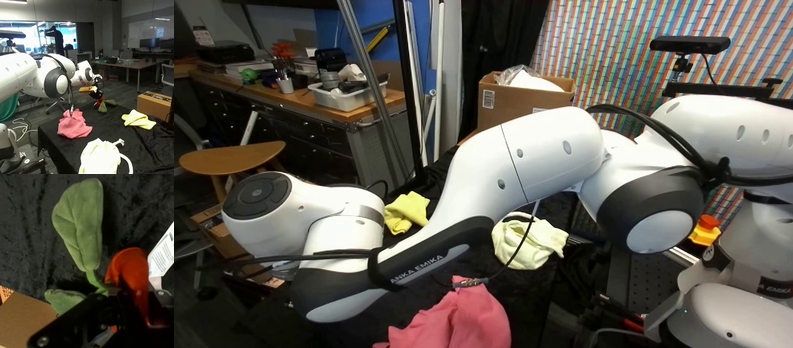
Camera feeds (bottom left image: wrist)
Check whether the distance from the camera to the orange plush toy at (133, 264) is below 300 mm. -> yes
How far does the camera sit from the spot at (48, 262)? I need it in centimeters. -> 24.3
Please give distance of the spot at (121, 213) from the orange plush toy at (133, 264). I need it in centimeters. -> 6.2
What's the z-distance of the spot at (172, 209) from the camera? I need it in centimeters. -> 16.3
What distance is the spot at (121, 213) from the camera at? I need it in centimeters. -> 17.9
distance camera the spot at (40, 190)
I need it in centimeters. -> 19.2
